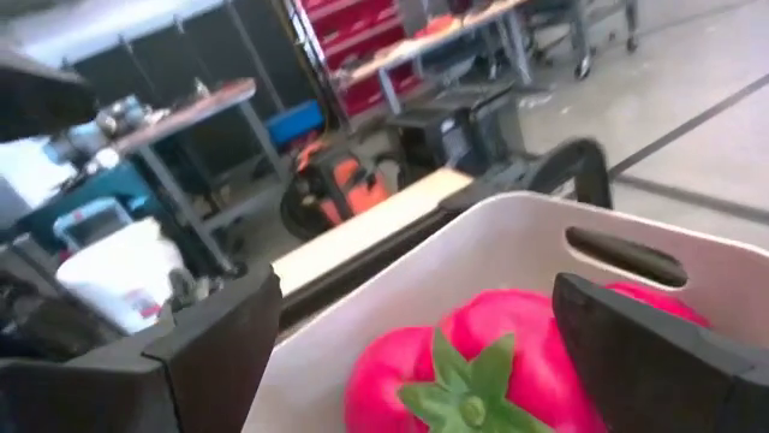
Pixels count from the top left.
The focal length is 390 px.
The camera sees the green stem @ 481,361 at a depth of 11 centimetres.
